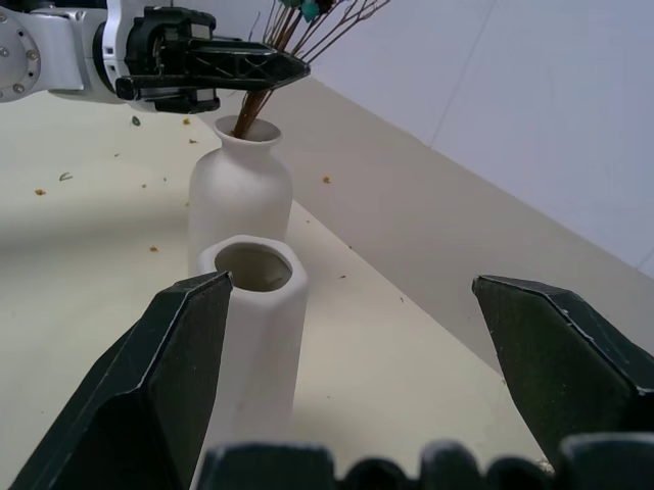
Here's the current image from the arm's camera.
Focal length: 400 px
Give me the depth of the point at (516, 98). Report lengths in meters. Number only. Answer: 0.586
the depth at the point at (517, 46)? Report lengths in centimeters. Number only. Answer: 56.7
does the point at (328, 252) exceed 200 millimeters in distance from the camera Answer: Yes.
